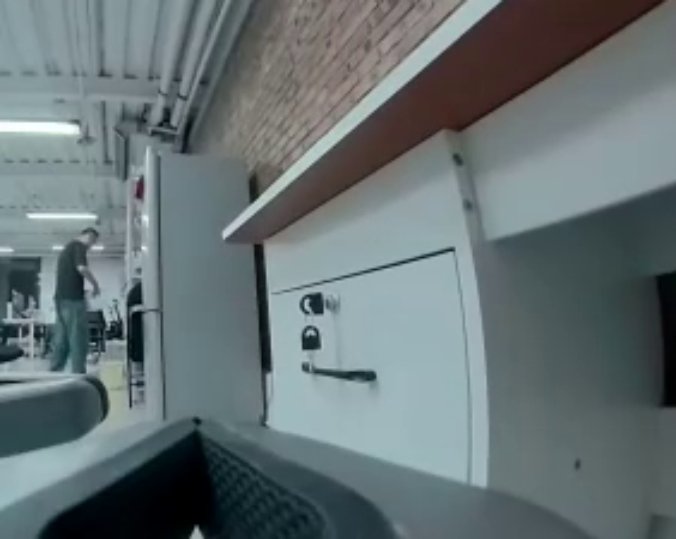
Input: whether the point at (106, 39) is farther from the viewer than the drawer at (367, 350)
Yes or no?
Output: Yes.
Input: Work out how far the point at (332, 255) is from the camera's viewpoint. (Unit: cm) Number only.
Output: 37.0
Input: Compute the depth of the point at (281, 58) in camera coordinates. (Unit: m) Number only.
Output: 1.624
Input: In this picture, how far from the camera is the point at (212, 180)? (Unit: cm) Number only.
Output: 176.5
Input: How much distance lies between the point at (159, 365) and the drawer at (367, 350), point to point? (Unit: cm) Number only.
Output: 147.9
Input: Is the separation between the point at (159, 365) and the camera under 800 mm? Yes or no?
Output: No.
